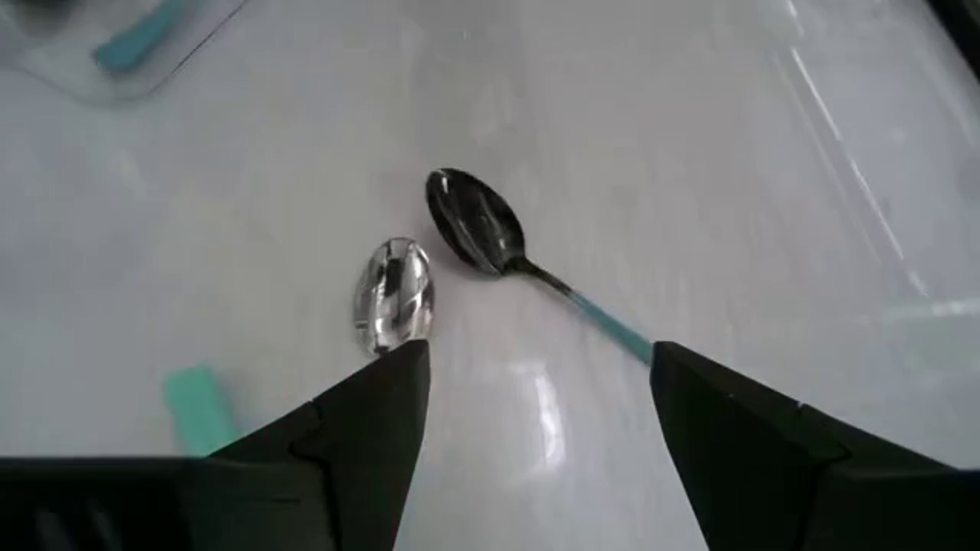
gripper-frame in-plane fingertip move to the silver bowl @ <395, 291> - 6cm left; 3cm down.
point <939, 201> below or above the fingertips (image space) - Above.
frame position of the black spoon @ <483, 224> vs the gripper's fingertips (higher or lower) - Higher.
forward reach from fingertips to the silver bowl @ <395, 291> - 12cm.
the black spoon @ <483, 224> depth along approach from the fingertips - 14cm.
